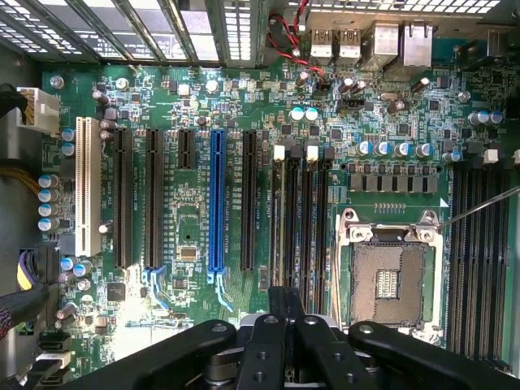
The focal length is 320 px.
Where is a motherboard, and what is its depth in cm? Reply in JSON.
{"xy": [212, 187], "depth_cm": 20.7}
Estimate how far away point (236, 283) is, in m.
0.214
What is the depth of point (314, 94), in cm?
21.0
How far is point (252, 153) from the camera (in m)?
0.206
